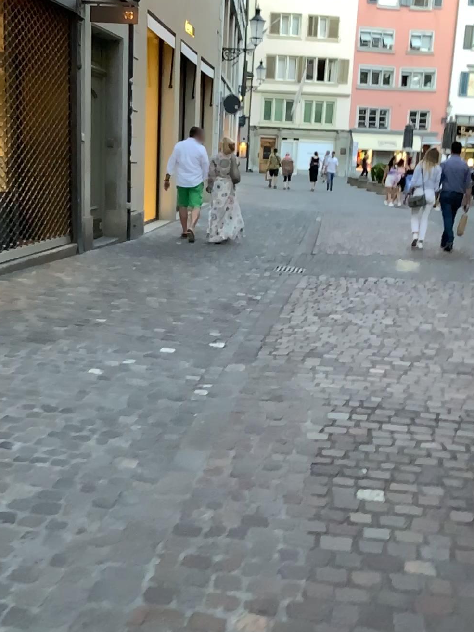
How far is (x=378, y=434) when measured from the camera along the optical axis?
144 inches

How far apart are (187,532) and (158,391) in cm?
159

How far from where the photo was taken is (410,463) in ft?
10.9

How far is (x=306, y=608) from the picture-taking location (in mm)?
2222

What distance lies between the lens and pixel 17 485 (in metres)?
2.95

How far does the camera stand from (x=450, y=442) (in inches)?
141

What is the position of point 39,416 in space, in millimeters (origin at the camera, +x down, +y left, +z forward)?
(482, 944, 3670)

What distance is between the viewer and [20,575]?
2.35 metres

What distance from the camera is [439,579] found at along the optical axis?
240cm

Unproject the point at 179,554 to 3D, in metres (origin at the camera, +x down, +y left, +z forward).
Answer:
(0.78, 0.19, 2.52)

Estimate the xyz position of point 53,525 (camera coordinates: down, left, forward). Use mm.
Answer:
(725, 635, 2669)

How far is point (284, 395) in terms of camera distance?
4.24m

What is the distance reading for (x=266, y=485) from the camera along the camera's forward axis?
3072 mm
